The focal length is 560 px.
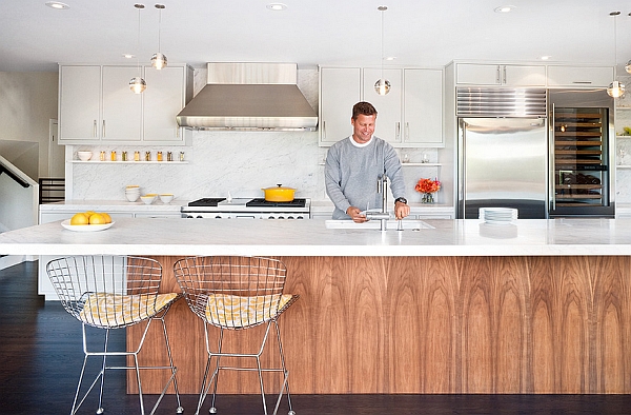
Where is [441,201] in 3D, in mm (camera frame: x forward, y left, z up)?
(5672, -1269, 58)

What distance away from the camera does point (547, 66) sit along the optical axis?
5.27m

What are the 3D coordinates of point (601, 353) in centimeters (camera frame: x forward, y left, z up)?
(294, -150, -76)

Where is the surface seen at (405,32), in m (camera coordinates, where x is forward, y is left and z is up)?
(4.26, -0.68, 1.33)

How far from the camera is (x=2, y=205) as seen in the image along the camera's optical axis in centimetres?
768

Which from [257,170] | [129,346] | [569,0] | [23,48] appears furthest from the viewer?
[257,170]

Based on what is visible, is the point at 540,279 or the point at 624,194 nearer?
the point at 540,279

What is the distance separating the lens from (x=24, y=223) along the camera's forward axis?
7.70m

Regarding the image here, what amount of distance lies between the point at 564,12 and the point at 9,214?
7203 millimetres

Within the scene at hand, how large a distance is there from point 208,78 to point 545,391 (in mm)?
3965

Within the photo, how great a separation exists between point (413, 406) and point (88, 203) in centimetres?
379

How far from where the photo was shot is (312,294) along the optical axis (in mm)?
2898

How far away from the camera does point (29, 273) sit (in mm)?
6348

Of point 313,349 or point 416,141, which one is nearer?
point 313,349

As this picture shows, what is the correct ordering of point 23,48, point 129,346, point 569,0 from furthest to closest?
point 23,48 > point 569,0 > point 129,346

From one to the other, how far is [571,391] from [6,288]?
5148mm

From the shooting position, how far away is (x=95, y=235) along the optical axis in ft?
9.06

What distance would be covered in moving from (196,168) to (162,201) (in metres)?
0.52

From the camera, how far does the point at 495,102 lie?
5203 millimetres

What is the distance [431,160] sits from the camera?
584 centimetres

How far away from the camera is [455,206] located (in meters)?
5.23

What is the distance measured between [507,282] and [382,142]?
4.42 ft

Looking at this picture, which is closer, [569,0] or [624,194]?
[569,0]
